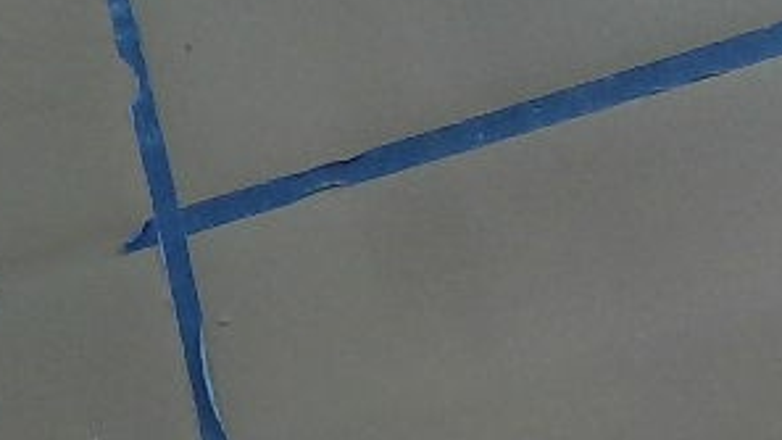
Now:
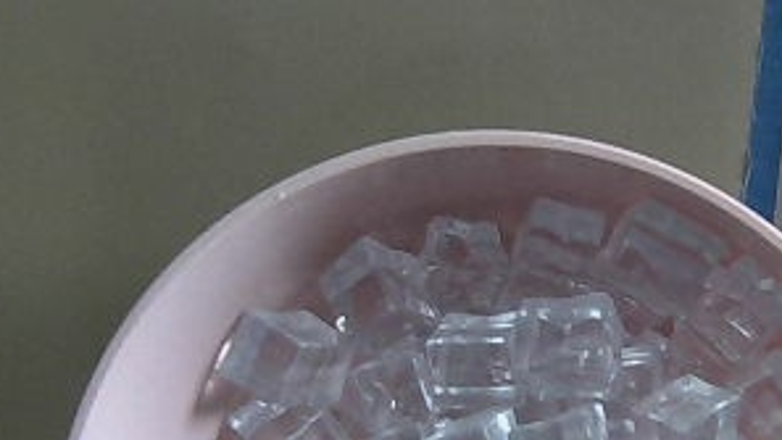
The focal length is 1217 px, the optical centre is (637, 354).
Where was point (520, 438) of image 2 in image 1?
out of view
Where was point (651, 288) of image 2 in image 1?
out of view
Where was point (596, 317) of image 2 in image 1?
out of view
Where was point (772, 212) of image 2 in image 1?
out of view
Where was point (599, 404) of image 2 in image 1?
out of view
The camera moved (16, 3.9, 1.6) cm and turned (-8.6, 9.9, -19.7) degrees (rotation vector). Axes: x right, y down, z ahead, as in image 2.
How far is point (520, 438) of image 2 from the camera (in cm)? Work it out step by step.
Same point in image 1: out of view, so can't triangulate
Estimated depth ≈ 30.6 cm
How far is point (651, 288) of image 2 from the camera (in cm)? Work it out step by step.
Same point in image 1: out of view, so can't triangulate
Estimated depth ≈ 30.6 cm
